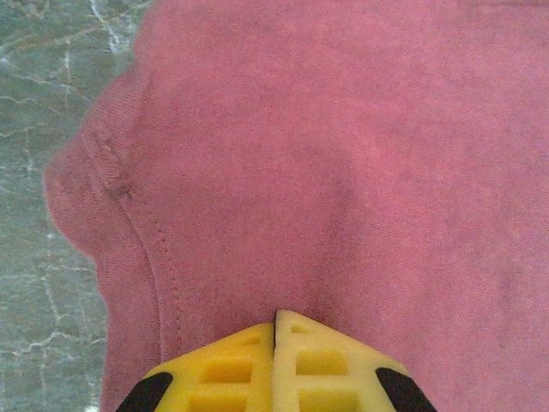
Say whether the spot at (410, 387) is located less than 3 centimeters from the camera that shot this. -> no
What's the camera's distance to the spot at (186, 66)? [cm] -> 9.5 centimeters
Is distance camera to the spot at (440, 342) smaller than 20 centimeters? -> yes
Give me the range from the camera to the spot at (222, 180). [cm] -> 9.5 centimeters
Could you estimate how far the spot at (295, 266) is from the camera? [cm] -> 9.6 centimeters
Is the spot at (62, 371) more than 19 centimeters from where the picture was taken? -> no
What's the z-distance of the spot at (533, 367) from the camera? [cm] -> 10.0 centimeters
